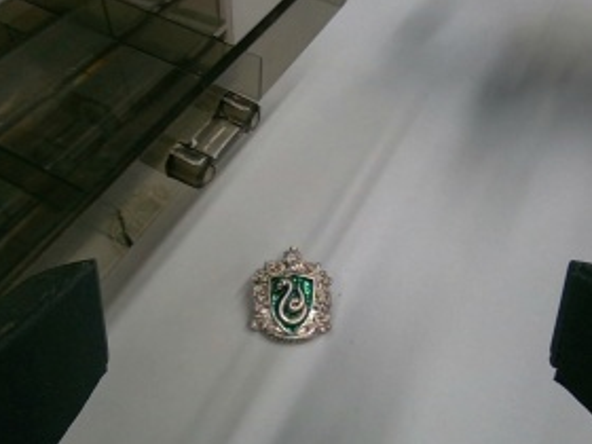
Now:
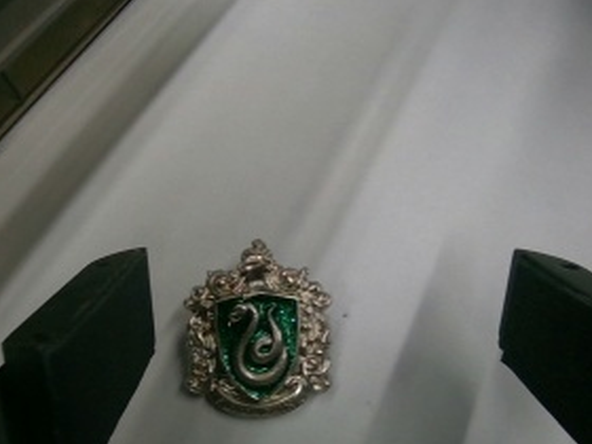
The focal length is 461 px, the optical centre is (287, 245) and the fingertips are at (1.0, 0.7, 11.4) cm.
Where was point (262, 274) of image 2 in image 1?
[295, 264]
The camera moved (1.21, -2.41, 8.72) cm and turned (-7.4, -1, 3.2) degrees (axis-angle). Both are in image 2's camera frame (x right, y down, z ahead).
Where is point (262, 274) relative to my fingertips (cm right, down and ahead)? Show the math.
In image 1: (295, 264)
Lens distortion: small
Corrected for the turn = (295, 264) rotated by (7.4, 1, -3.2) degrees = (302, 204)
Parallax in y = 204 - 274 = -70 px
Pixels from centre = 204 - 245 = -41 px
Depth = (focal length * move down - pixels from centre * move ahead) / parallax = (461 * (-2.41) - (-41) * 8.72) / (-70) = (-1111.01 - (-357.52)) / (-70) = -753.49 / (-70) = 10.8 cm
Right of the camera = (x - centre x) * depth / focal length = (262 - 287) * 10.8 / 461 = -0.6 cm
Down from the camera = (y - centre y) * depth / focal length = (274 - 245) * 10.8 / 461 = 0.7 cm
Offset = (right, down, depth) - fingertips = (-0.6, 0.7, 10.8) - (1.0, 0.7, 11.4) = (-1.6, 0.0, -0.6) cm
Would the fingertips close on that exact spot? yes
